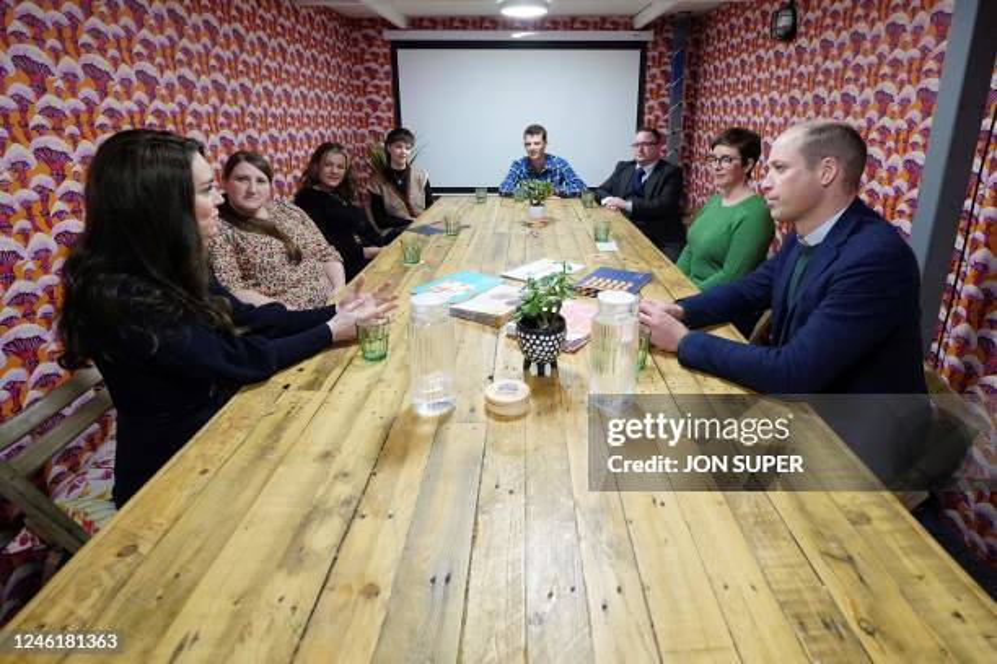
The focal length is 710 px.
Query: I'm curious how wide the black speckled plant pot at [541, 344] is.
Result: 0.09 m
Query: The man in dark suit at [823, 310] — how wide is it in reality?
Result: 0.54 m
